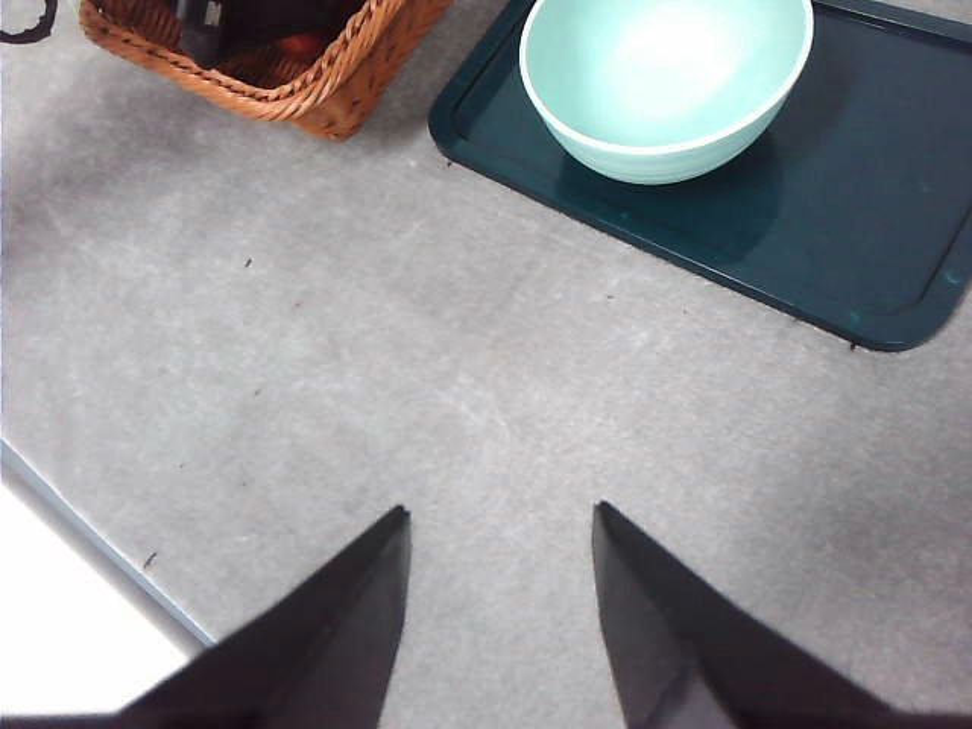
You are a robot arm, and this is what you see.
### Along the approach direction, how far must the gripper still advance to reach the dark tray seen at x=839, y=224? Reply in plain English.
About 19.7 centimetres along the axis.

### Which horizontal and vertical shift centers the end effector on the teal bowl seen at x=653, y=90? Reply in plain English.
Just 7.7 centimetres right and 7.5 centimetres up.

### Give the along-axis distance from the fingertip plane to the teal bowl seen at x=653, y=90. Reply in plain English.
26.1 centimetres or so.

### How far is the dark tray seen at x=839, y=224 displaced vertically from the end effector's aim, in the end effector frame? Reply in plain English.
Moving 2.0 centimetres up aligns it.

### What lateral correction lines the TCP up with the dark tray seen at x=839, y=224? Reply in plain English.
My estimate is 14.8 centimetres right.

